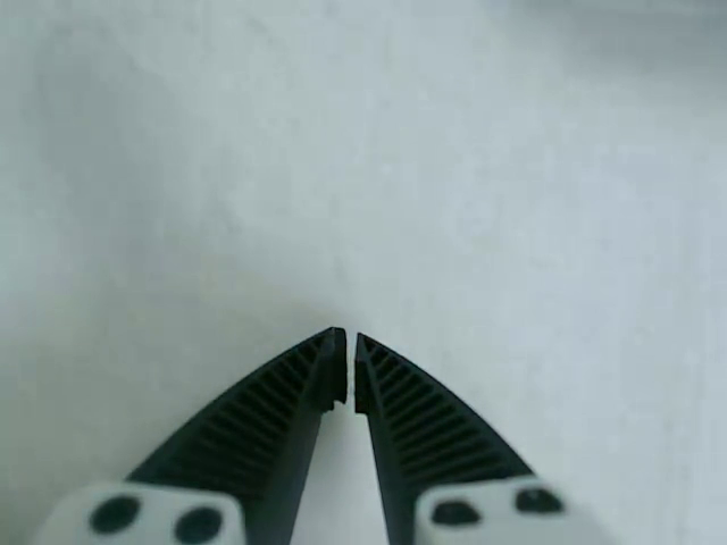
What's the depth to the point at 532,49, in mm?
Approximately 142 mm.
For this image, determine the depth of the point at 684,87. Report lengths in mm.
Roughly 142 mm from the viewpoint.
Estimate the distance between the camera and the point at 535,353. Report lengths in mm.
Roughly 135 mm from the viewpoint.
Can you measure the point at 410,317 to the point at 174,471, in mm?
Straight line: 69 mm.
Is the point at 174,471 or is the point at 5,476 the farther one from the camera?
That's the point at 5,476.
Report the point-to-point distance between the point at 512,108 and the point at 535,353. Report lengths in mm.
Roughly 67 mm.
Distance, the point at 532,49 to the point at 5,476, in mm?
approx 180 mm
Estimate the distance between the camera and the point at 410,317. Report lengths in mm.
About 136 mm.
